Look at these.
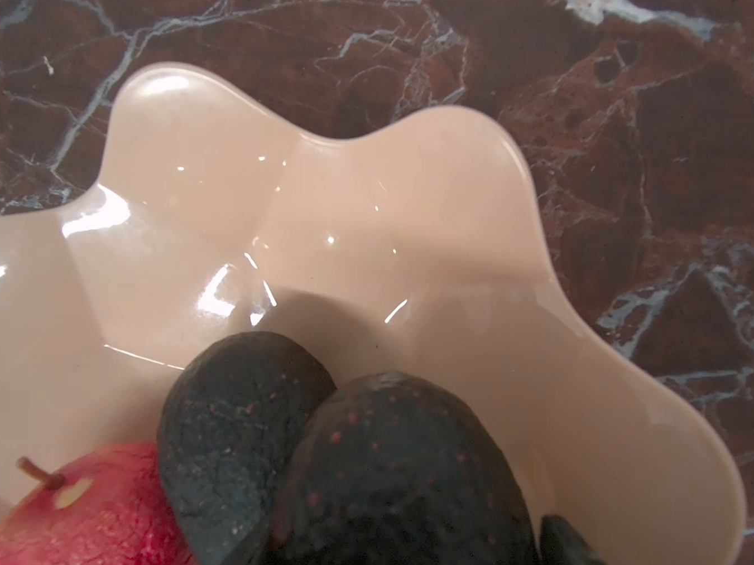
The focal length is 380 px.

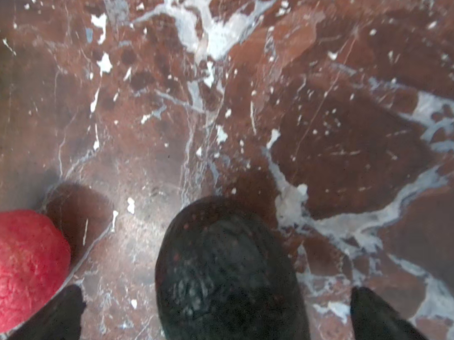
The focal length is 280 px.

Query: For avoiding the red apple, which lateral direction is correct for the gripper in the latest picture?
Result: right
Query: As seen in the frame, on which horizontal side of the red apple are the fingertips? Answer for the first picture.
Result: right
